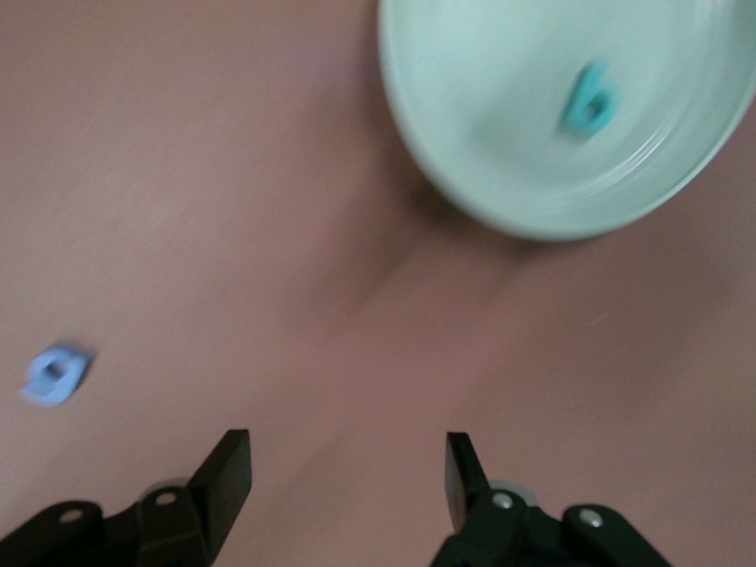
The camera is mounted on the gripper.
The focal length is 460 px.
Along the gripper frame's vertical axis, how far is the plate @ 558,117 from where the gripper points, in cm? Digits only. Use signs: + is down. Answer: -14.0
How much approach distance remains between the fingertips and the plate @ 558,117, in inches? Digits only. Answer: 3.8
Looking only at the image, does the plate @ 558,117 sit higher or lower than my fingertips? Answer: higher
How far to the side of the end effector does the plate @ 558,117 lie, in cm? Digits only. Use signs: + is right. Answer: +10.7
